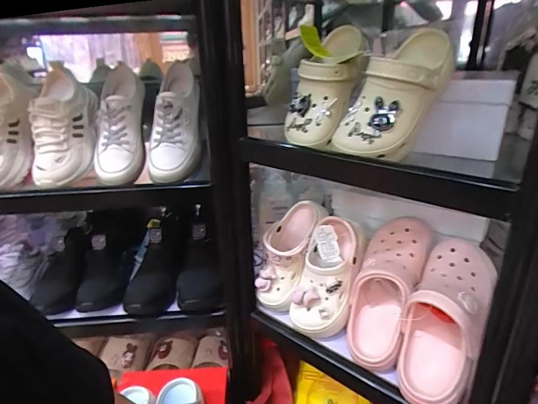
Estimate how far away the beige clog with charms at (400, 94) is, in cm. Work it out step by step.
Edges: (430, 27), (369, 158)
Real span across the line of sight ≈ 20.2 cm
Span in the image = √((430 - 369)² + (158 - 27)²) = 145 px
Focal length ≈ 360 px
Distance = focal length × real span / span in the image = 360 × 20.2 / 145 = 50.2 cm
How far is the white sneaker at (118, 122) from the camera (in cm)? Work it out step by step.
Edges: (119, 62), (118, 185)
Real span across the line of sight ≈ 22.9 cm
Span in the image = √((119 - 118)² + (185 - 62)²) = 123 px
Distance = focal length × real span / span in the image = 360 × 22.9 / 123 = 67.0 cm
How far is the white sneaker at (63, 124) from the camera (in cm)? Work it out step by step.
Edges: (58, 61), (49, 187)
Real span across the line of sight ≈ 23.5 cm
Span in the image = √((58 - 49)² + (187 - 61)²) = 126 px
Distance = focal length × real span / span in the image = 360 × 23.5 / 126 = 67.1 cm
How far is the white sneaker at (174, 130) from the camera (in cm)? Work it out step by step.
Edges: (174, 62), (173, 182)
Real span across the line of sight ≈ 22.7 cm
Span in the image = √((174 - 173)² + (182 - 62)²) = 120 px
Distance = focal length × real span / span in the image = 360 × 22.7 / 120 = 68.1 cm
